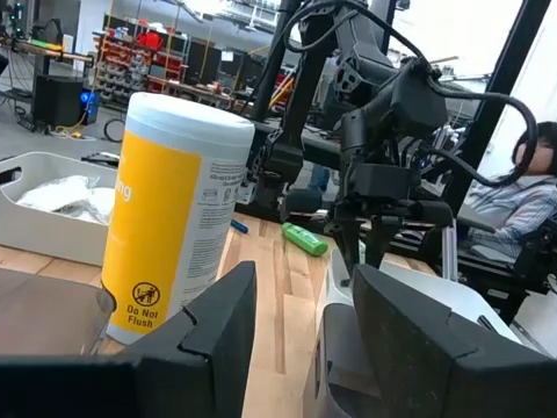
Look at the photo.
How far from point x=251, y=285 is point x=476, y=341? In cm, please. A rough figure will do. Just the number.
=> 5
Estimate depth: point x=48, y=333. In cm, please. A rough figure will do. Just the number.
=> 27
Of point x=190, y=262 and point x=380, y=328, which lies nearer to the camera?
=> point x=380, y=328
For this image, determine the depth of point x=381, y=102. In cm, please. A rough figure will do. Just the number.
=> 38
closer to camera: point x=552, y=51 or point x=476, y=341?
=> point x=476, y=341
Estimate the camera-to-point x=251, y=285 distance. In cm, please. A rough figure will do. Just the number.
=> 9
